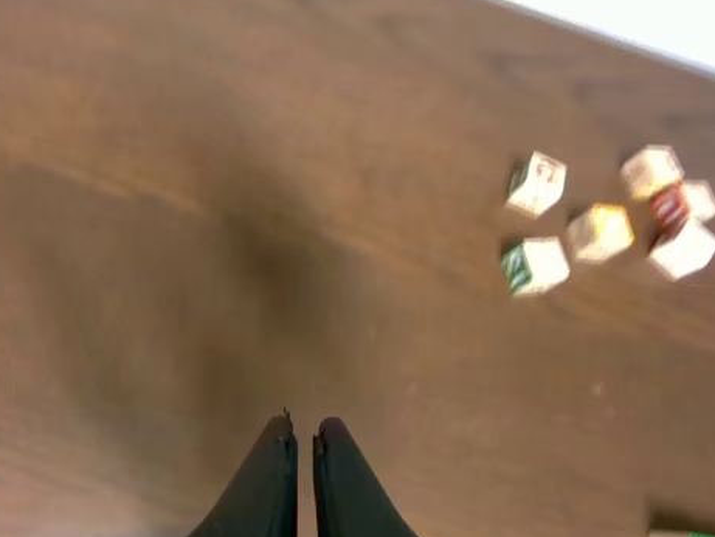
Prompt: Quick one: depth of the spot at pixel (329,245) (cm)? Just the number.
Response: 35.8

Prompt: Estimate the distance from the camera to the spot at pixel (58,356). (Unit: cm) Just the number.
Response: 27.4

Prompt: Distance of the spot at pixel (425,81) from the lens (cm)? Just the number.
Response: 45.6

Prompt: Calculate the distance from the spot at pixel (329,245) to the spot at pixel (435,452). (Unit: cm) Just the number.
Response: 15.2

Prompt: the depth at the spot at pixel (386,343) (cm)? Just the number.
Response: 34.2

